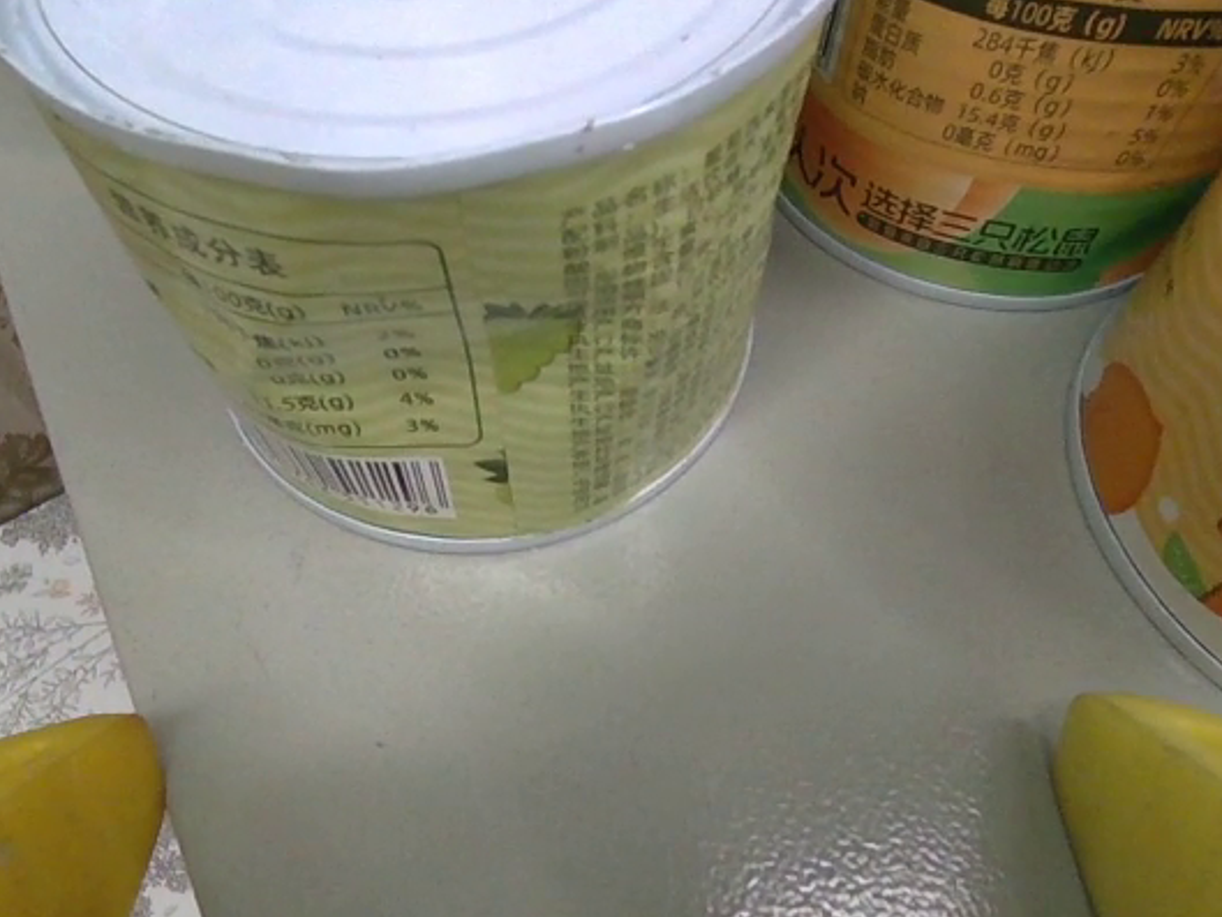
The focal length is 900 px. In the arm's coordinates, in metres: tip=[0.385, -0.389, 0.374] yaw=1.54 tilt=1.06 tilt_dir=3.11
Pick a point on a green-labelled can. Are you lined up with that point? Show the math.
Green-labelled can: pixel (423, 188)
Going straight down, the gripper lands at: (607, 756)
Error right in the image ≈ -0.012 m
Error up in the image ≈ 0.021 m
Image right, in the arm's axes = (cos(yaw), sin(yaw)) = (cos(1.54), sin(1.54)) = (0.031, 1.000)
Image up, in the arm's axes = (-sin(yaw), cos(yaw)) = (-1.000, 0.031)
Move = error right × image right + error up × image up = -0.012 × (0.031, 1.000) + 0.021 × (-1.000, 0.031) = (-0.021, -0.011) m
Goal = tip + move = (0.385, -0.389) + (-0.021, -0.011) = (0.364, -0.400) m
Distance to move = √((-0.021)² + (-0.011)²) = 0.024 m
Lined up (within 0.02 m)? 0.024 ≥ 0.02, so no
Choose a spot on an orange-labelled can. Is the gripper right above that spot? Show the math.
Orange-labelled can: pixel (1045, 72)
Going straight down, the gripper lands at: (607, 756)
Error right in the image ≈ 0.047 m
Error up in the image ≈ 0.060 m
Image right, in the arm's axes = (cos(yaw), sin(yaw)) = (cos(1.54), sin(1.54)) = (0.031, 1.000)
Image up, in the arm's axes = (-sin(yaw), cos(yaw)) = (-1.000, 0.031)
Move = error right × image right + error up × image up = 0.047 × (0.031, 1.000) + 0.060 × (-1.000, 0.031) = (-0.059, 0.049) m
Goal = tip + move = (0.385, -0.389) + (-0.059, 0.049) = (0.326, -0.340) m
Distance to move = √((-0.059)² + 0.049²) = 0.077 m
Lined up (within 0.02 m)? 0.077 ≥ 0.02, so no
